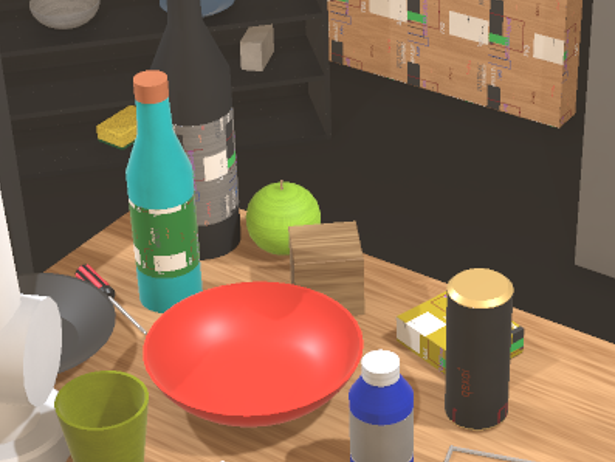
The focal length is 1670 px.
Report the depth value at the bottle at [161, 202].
148 cm
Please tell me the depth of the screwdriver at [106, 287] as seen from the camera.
156 cm
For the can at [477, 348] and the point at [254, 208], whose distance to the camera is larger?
the point at [254, 208]
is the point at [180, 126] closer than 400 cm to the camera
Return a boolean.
true
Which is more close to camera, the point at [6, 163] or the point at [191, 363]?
the point at [191, 363]
